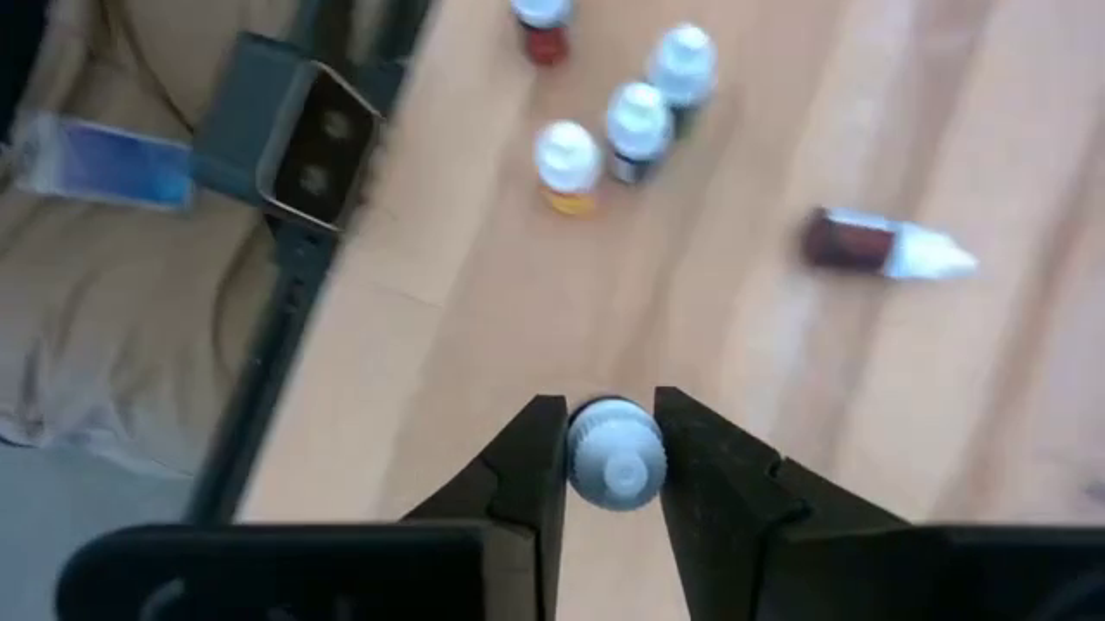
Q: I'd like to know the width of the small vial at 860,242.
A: 1.7 cm
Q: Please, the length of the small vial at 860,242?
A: 5.3 cm
